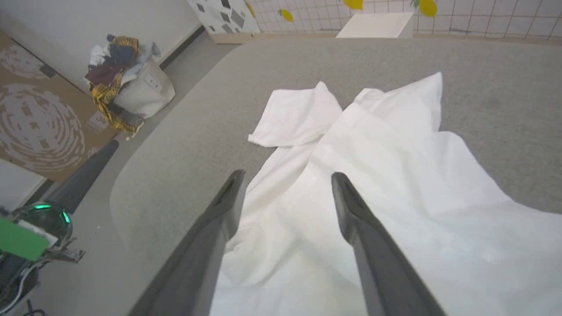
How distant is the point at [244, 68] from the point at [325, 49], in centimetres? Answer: Approx. 14.7 centimetres
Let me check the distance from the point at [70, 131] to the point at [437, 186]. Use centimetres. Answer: Approx. 154.9 centimetres
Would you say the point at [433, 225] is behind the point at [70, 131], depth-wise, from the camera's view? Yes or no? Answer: No
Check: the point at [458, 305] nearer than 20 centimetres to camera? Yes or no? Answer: Yes
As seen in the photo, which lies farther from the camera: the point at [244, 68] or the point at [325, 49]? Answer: The point at [244, 68]
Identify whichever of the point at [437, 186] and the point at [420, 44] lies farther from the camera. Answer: The point at [420, 44]
